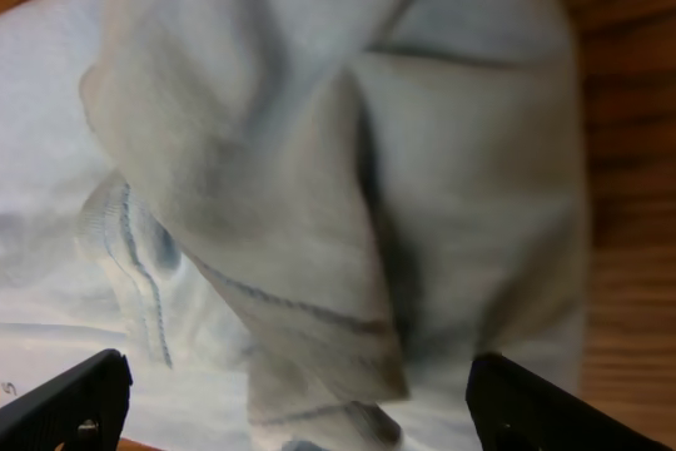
(1) how should the end effector move to reach the cloth at (x=339, y=137), relative to itself
Measure in mm. No need to be exact.
Solution: Go 9 mm to the right, 51 mm up and 18 mm forward.
